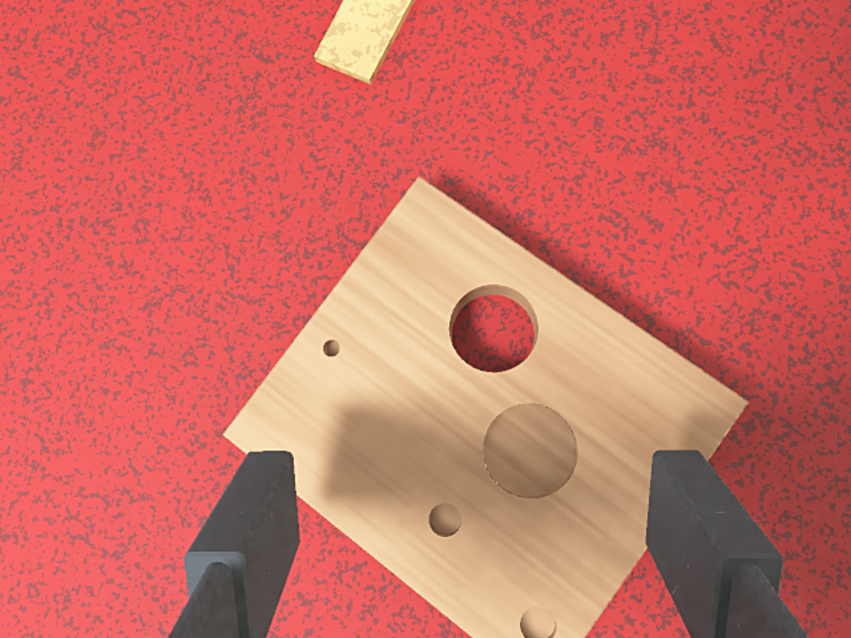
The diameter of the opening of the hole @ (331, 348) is 0.2 inches.
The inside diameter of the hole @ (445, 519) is 0.3 inches.
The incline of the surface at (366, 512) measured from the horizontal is 0 degrees.
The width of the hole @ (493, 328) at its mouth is 0.9 inches.
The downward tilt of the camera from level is 80 degrees.
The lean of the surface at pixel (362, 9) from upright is 90 degrees.
